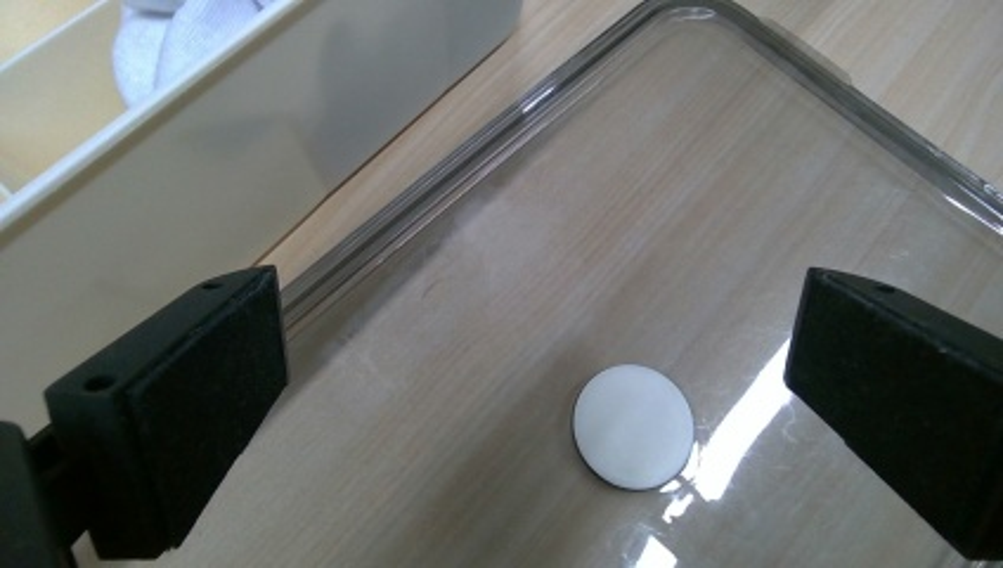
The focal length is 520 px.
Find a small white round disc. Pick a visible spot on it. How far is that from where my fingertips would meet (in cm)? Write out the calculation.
Where the fingertips would meet: at (547, 293), depth ≈ 11.2 cm
Small white round disc: at (632, 424), depth ≈ 15.1 cm
Forward = object depth − fingertip depth = 15.1 − 11.2 = 3.9 cm
Right of the fingertips ≈ 2.9 cm
Down from the fingertips ≈ 3.9 cm
Total distance = √(forward² + right² + down²) = √(3.9² + 2.9² + 3.9²) = 6.2 cm
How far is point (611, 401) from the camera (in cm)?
15.3
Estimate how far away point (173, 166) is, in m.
0.110
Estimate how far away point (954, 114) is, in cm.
19.4
